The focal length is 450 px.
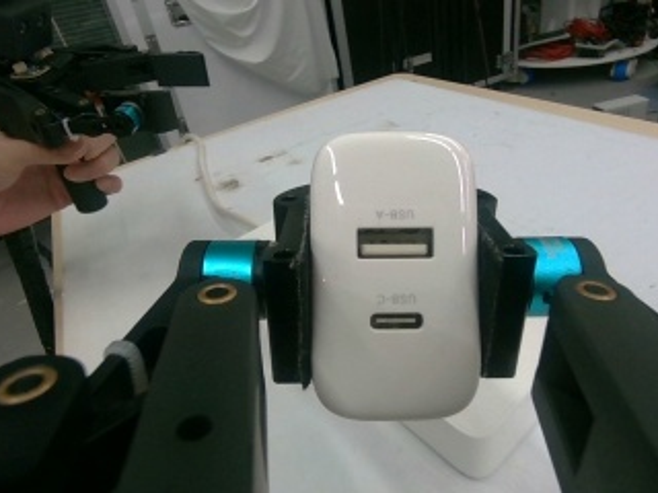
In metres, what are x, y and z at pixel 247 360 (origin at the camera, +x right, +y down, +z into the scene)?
(-0.011, 0.016, 0.062)

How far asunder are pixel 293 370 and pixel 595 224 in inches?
11.40

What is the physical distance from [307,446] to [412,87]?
1.865 feet

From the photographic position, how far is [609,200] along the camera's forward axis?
325mm

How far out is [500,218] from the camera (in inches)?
13.04

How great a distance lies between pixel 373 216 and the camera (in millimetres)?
94

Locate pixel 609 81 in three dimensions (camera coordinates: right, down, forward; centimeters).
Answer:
(158.8, -93.7, 245.0)

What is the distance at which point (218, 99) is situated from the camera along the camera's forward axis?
1867mm

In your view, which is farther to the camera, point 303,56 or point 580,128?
point 303,56

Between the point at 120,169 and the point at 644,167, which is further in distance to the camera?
the point at 120,169

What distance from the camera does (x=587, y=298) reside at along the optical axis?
7.1cm

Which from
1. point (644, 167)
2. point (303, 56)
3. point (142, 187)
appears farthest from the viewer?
point (303, 56)

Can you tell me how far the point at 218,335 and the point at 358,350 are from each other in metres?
0.04

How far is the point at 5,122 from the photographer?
0.27 metres

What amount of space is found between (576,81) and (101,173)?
2.88m

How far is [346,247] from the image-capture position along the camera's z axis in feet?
0.31

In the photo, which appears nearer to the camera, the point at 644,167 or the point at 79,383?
the point at 79,383

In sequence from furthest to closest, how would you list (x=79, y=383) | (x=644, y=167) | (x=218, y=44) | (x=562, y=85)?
(x=562, y=85)
(x=218, y=44)
(x=644, y=167)
(x=79, y=383)

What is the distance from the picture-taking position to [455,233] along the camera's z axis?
0.09 metres

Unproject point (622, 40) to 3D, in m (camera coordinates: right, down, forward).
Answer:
(1.706, -1.204, 2.516)

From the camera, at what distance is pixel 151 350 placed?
0.08m

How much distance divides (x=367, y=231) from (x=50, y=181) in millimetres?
319

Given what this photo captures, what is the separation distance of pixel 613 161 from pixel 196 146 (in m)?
0.47
